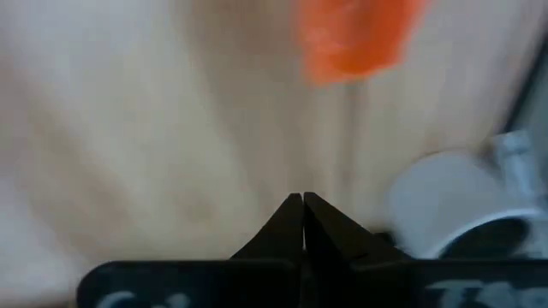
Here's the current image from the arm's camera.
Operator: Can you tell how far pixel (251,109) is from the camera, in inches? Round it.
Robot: 7 inches
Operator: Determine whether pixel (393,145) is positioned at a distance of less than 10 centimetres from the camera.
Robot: No
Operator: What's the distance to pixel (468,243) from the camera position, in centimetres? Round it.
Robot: 22 centimetres
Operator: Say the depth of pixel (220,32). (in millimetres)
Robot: 149 millimetres
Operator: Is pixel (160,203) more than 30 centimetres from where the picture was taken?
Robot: No
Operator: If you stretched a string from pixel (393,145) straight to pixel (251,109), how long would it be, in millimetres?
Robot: 122 millimetres
